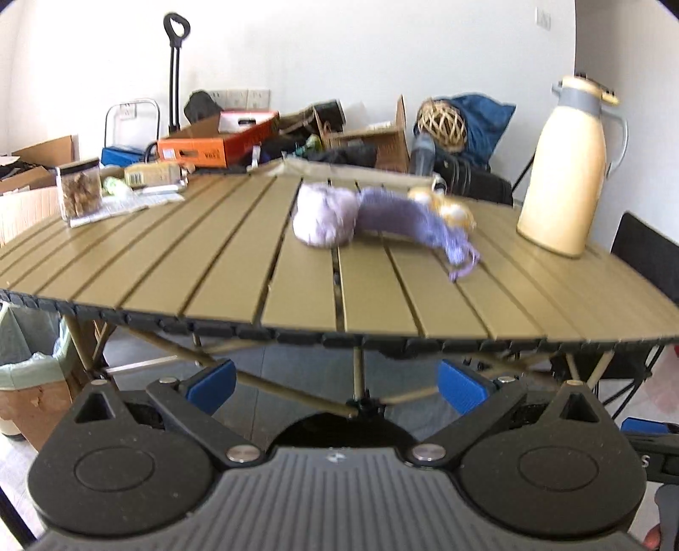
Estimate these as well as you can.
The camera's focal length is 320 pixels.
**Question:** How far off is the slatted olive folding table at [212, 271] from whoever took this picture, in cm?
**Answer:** 27.8 centimeters

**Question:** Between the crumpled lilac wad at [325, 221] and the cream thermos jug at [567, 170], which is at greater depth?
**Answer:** the cream thermos jug

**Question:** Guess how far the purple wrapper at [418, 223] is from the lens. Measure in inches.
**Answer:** 13.7 inches

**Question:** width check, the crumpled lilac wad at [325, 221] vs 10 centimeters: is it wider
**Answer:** no

